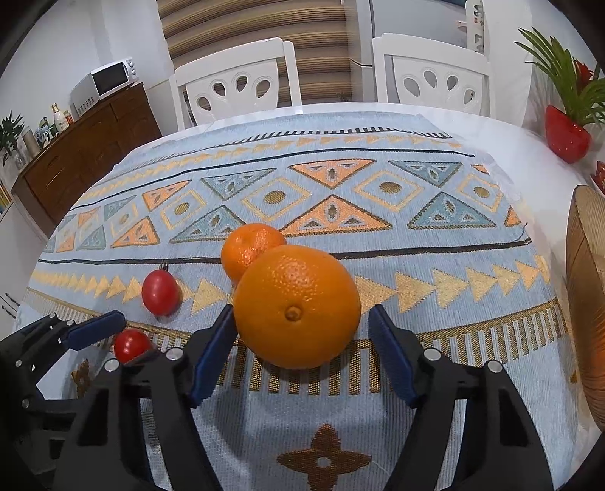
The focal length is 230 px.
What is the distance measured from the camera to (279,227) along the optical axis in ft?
0.582

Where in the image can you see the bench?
(503, 136)

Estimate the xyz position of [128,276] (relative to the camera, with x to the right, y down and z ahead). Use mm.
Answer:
(-158, 24, 168)

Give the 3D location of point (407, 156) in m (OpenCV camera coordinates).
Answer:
(0.108, -0.096, 0.211)

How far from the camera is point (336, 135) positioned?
0.846 ft

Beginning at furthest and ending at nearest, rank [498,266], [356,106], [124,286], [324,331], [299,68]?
[299,68] → [356,106] → [124,286] → [498,266] → [324,331]

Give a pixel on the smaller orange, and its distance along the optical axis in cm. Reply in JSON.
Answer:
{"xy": [251, 247], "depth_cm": 13.1}

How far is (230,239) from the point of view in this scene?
13.9 centimetres

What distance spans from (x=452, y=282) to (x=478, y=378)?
8.2 centimetres

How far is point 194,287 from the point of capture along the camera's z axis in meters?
0.154

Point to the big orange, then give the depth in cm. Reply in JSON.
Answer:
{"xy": [297, 306], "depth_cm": 8.4}

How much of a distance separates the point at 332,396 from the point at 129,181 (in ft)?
1.286

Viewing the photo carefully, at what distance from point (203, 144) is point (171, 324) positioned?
11.72 inches

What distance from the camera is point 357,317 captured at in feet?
0.310

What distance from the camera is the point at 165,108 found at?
1396 mm

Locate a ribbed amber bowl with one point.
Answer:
(584, 295)

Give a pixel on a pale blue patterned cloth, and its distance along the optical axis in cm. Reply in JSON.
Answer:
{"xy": [340, 181], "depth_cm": 19.7}

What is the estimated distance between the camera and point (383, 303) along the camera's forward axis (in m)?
0.129

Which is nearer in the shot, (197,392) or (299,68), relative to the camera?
(197,392)

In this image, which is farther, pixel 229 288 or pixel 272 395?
pixel 229 288

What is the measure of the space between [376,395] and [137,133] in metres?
1.833

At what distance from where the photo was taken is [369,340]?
4.57 inches
